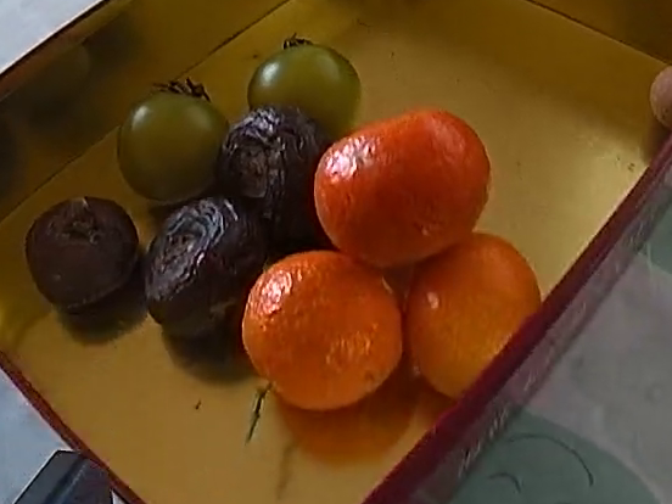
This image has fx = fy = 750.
<question>Would shoving the mandarin at (x=471, y=292) leftward bring it closer to the middle of the picture?</question>
<answer>Yes.</answer>
<question>If the robot visits the dark wrinkled fruit at (x=208, y=248) first and then the mandarin at (x=471, y=292), which way does it travel between them, left or right?</question>
<answer>Right.</answer>
<question>If this photo were flipped left to right, would the tangerine at (x=323, y=320) appear to the right or left of the dark wrinkled fruit at (x=208, y=248)?</question>
<answer>Left.</answer>
